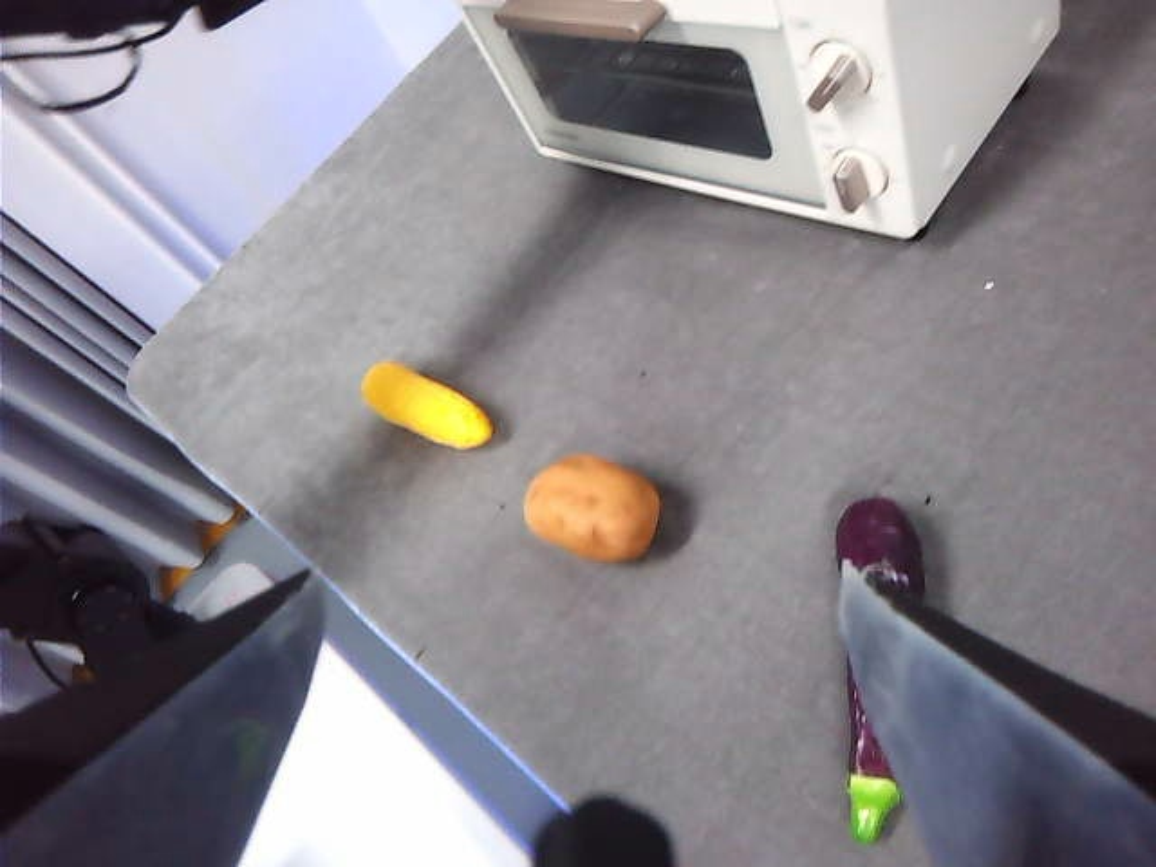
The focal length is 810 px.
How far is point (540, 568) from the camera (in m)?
0.534
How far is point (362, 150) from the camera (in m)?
0.905
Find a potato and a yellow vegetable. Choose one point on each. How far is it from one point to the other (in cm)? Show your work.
Potato: at (591, 506), depth ≈ 48.1 cm
Yellow vegetable: at (407, 398), depth ≈ 61.8 cm
Difference in the image plane ≈ 15.7 cm
Depth difference = 61.8 − 48.1 = 13.7 cm
Distance = √(difference in the image plane² + depth difference²) = √(15.7² + 13.7²) = 20.8 cm
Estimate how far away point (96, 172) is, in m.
1.309
